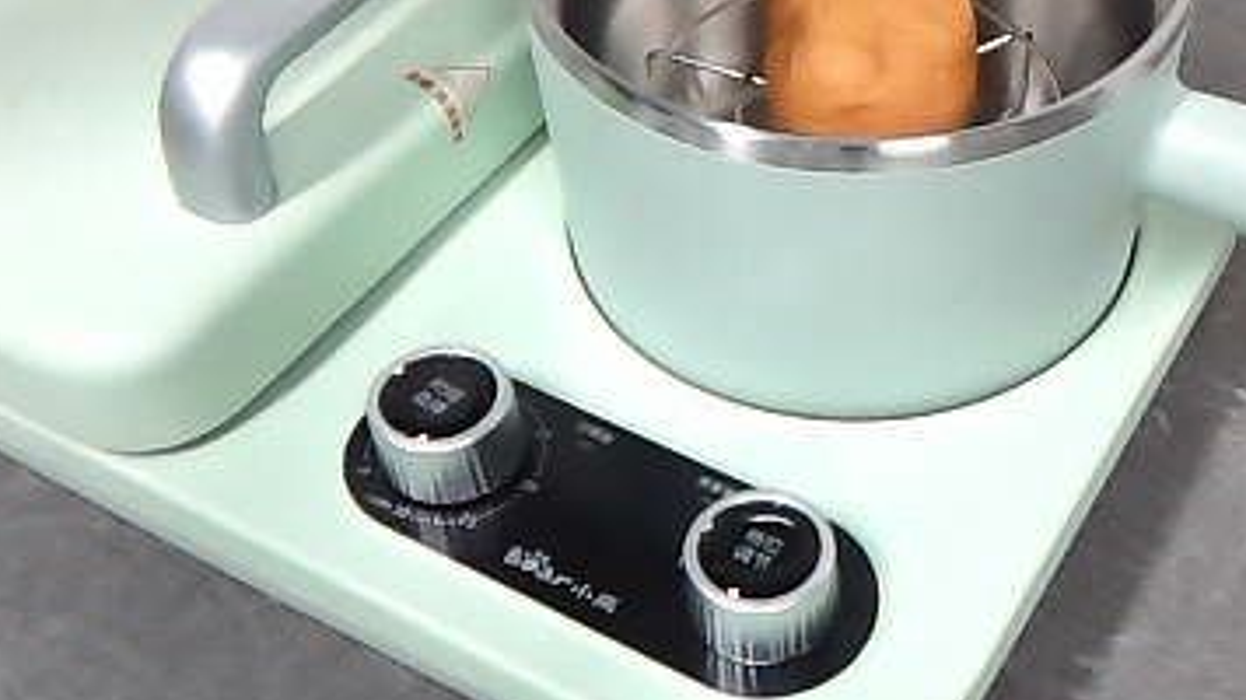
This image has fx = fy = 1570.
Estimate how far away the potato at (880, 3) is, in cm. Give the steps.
Physical span ≈ 5.0 cm
Edges: (764, 3), (974, 3)
Span in the image = 974 - 764 = 210 px
Distance from the camera = focal length × physical span / span in the image = 1570 × 5.0 / 210 = 37.4 cm
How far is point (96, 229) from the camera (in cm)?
37.5
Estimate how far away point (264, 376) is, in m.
0.380
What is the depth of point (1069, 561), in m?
0.425
